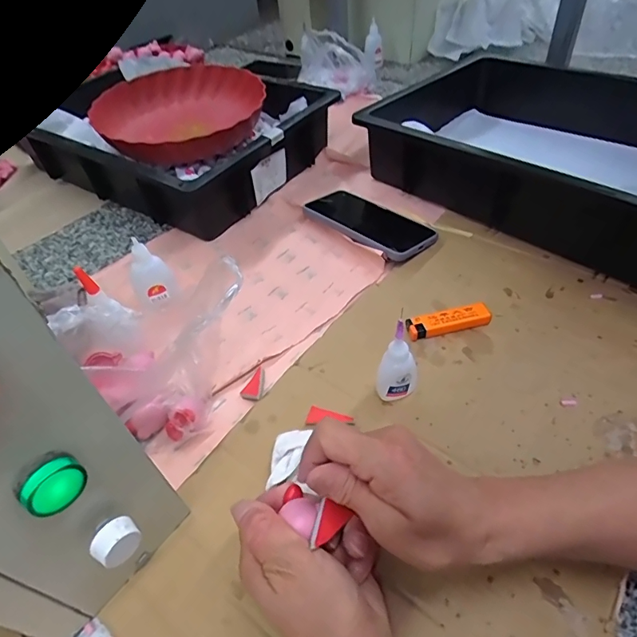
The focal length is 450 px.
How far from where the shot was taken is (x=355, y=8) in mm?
957

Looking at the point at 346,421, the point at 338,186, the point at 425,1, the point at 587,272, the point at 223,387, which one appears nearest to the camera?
the point at 346,421

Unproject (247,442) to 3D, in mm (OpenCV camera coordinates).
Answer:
(-59, 104, 377)

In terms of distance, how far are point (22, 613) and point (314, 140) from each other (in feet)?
2.048

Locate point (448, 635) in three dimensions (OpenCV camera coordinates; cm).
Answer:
(8.0, 19.6, 27.9)

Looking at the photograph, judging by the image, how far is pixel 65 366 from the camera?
0.660 ft

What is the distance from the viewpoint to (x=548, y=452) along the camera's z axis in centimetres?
35.4

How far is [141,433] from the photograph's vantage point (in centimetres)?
38.3

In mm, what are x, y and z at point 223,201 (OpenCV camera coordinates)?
(-123, -150, 580)

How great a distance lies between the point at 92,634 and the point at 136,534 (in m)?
0.098

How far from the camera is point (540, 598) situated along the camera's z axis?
0.288 meters

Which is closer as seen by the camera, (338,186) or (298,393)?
(298,393)

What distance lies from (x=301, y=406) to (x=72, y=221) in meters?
0.479

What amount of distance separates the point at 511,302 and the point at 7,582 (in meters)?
0.455

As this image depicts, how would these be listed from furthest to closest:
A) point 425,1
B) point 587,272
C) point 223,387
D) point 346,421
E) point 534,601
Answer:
point 425,1
point 587,272
point 223,387
point 346,421
point 534,601

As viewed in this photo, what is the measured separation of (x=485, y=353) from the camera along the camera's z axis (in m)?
0.425

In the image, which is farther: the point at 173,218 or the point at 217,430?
the point at 173,218

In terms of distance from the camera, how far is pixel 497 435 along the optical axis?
1.206 ft

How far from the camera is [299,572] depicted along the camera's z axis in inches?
9.59

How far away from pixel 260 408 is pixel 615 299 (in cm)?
36.9

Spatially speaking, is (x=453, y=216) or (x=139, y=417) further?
(x=453, y=216)

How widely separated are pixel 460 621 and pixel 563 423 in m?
0.175

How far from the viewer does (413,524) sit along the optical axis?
9.36 inches
